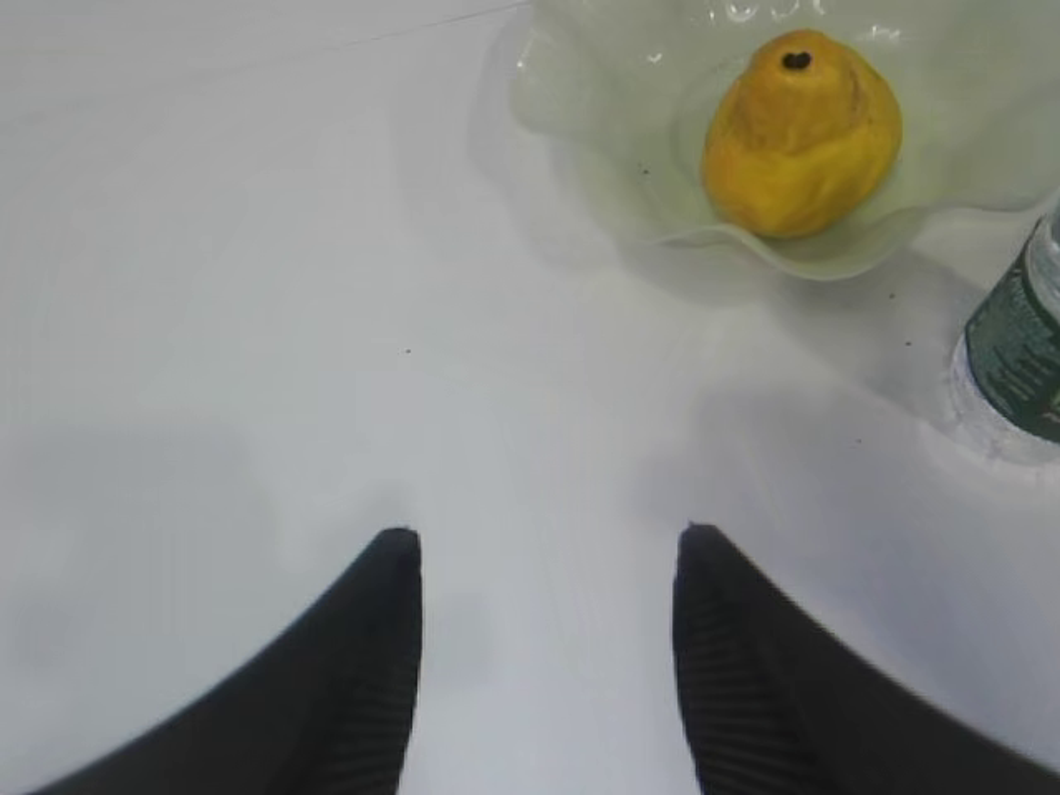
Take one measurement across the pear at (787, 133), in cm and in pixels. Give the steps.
Real size ≈ 6.7 cm
Endpoints: (729, 90), (871, 195)
Size in the image = √((871 − 729)² + (195 − 90)²) = 177 px
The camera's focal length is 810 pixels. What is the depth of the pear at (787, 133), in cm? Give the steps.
Depth = focal length × real size / size in the image = 810 × 6.7 / 177 = 30.7 cm
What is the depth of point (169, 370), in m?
0.358
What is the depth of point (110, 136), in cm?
42.9
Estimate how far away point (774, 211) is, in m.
0.307
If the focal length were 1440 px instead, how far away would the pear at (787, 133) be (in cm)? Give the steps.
Depth = focal length × real size / size in the image = 1440 × 6.7 / 177 = 54.5 cm
